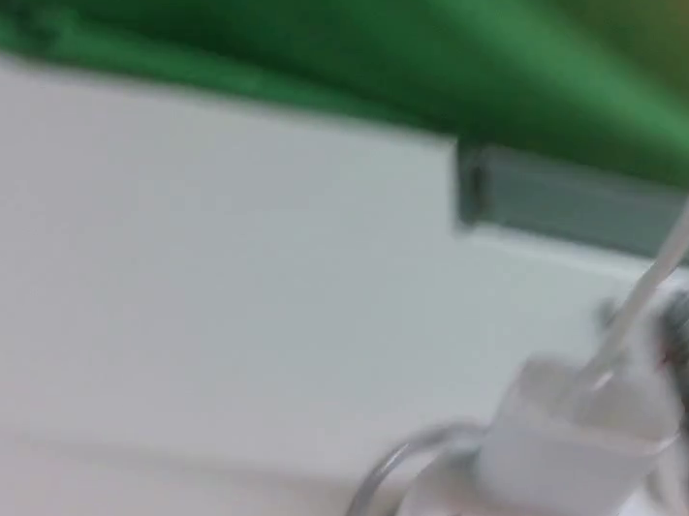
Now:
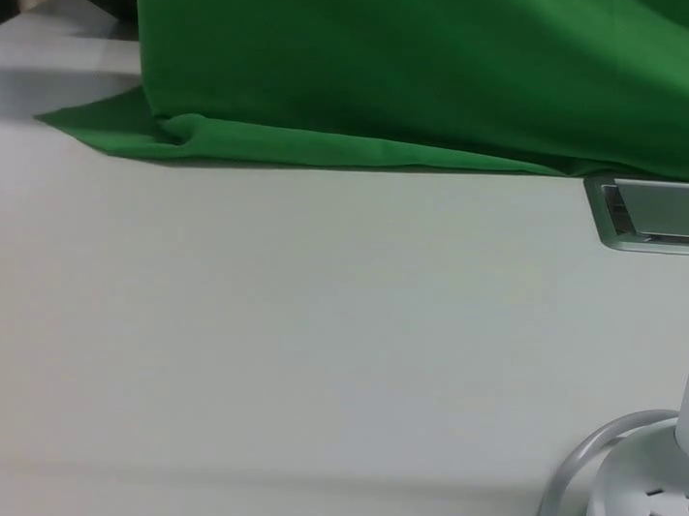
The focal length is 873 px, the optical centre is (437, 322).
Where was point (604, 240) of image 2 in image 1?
[458, 219]
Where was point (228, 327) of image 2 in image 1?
[79, 283]
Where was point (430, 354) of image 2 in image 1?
[276, 336]
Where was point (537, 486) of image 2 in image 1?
[350, 482]
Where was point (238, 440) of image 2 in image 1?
[80, 416]
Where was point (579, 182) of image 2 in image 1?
[448, 146]
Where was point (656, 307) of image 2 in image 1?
[492, 305]
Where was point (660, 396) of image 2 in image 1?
[476, 403]
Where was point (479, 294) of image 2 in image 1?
[332, 271]
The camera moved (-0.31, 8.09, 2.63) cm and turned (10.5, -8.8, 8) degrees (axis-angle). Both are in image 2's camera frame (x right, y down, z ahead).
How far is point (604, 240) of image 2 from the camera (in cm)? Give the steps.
Match in image 1: (458, 219)
Lens distortion: small
Corrected for the turn = (458, 219) rotated by (-10.5, 8.8, -8) degrees = (590, 368)
Disparity in y = 368 - 240 = 128 px
Pixels from centre = 368 - 322 = 46 px
Depth = (focal length × move down - pixels from centre × move ahead) / disparity = (873 × 8.09 - 46 × 2.63) / 128 = (7062.57 - 120.98) / 128 = 6941.59 / 128 = 54.2 cm
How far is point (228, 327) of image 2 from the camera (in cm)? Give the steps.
Match in image 1: (79, 283)
Lens distortion: small
Corrected for the turn = (79, 283) rotated by (-10.5, 8.8, -8) degrees = (233, 481)
Disparity in y = 481 - 327 = 154 px
Pixels from centre = 481 - 322 = 159 px
Depth = (focal length × move down - pixels from centre × move ahead) / disparity = (873 × 8.09 - 159 × 2.63) / 154 = (7062.57 - 418.17) / 154 = 6644.4 / 154 = 43.1 cm
